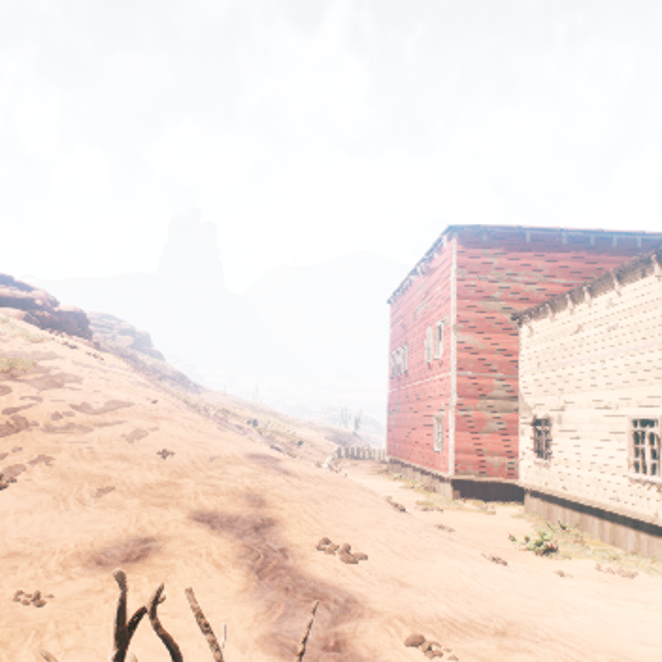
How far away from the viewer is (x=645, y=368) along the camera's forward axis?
50.9ft

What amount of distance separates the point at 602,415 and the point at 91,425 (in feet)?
43.9

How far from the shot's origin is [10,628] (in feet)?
19.6

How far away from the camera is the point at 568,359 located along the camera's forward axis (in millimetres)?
19633

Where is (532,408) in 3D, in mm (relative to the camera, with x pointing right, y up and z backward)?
(6966, -2724, -22214)

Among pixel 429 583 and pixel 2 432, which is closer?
pixel 429 583

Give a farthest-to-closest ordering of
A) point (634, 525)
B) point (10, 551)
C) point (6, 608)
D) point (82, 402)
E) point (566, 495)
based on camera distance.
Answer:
1. point (566, 495)
2. point (634, 525)
3. point (82, 402)
4. point (10, 551)
5. point (6, 608)

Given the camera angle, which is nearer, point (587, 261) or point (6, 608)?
point (6, 608)

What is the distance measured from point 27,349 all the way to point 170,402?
4152mm

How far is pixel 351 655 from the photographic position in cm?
642

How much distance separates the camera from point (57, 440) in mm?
11524

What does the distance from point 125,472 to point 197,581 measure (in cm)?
389

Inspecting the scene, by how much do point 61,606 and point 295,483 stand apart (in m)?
6.40

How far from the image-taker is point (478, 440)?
2464 cm

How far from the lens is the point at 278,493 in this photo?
11.6 m

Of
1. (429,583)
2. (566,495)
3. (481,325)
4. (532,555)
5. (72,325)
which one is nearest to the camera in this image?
(429,583)

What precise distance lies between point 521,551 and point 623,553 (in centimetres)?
240

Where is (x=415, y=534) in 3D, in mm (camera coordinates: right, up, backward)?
(1472, -3681, -11195)

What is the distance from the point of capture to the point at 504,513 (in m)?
21.9

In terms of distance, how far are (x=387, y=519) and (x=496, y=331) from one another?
15.1m

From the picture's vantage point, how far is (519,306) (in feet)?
83.8

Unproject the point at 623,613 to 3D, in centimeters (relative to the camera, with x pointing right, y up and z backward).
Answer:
(427, -420, -956)

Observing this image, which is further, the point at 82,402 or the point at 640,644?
the point at 82,402
